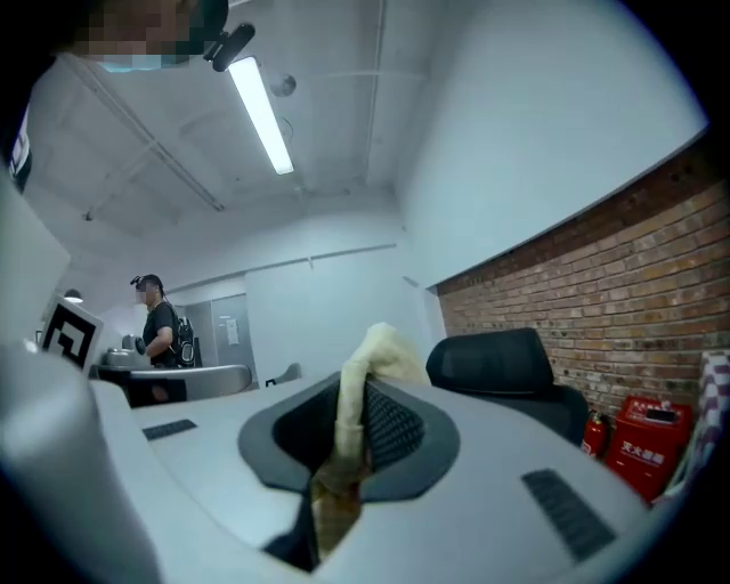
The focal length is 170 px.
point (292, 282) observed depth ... 7.1 ft
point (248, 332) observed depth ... 12.1 ft
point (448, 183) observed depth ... 3.9 ft
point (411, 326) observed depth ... 7.0 ft
